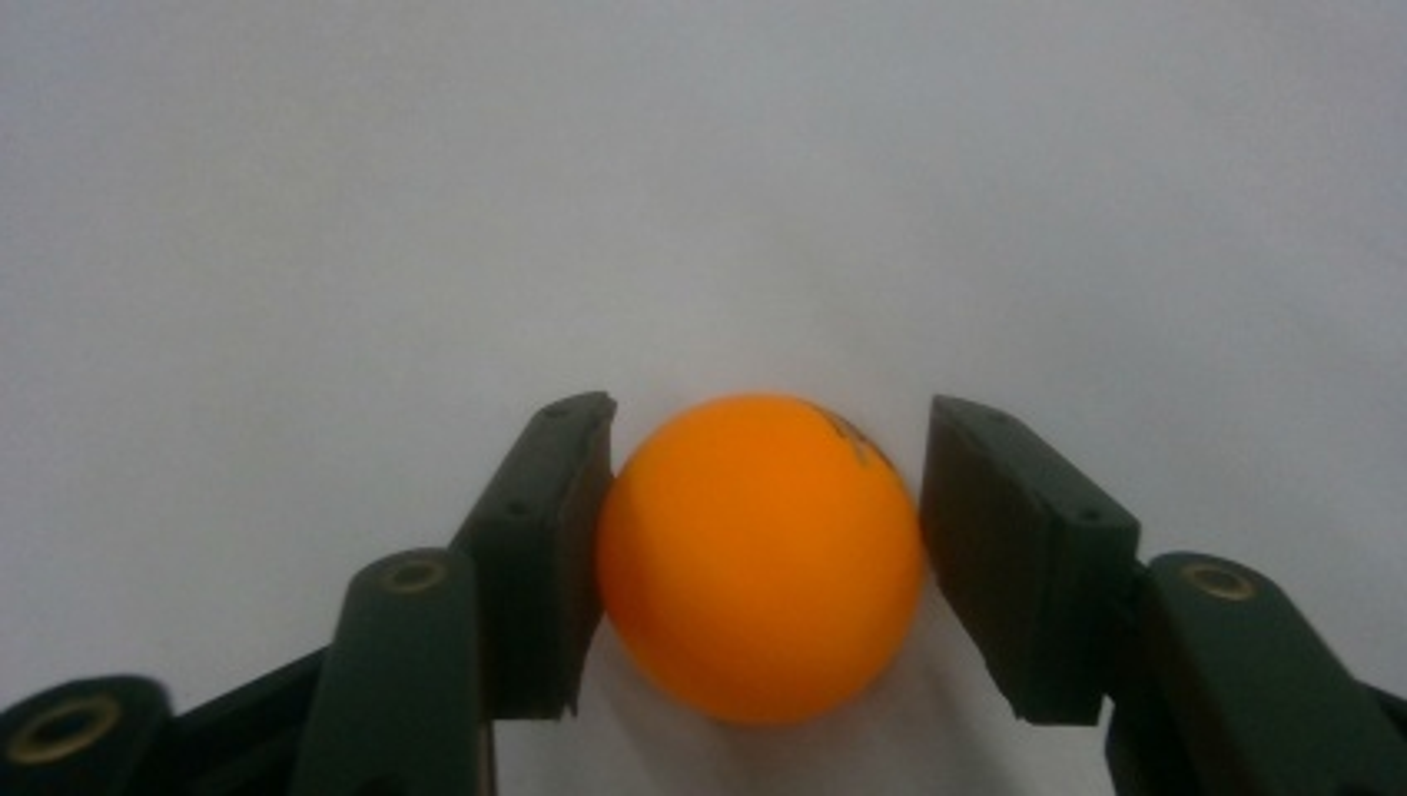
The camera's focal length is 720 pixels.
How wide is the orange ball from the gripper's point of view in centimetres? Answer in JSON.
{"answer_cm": 3.7}
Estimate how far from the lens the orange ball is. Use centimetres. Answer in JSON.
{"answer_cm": 7.5}
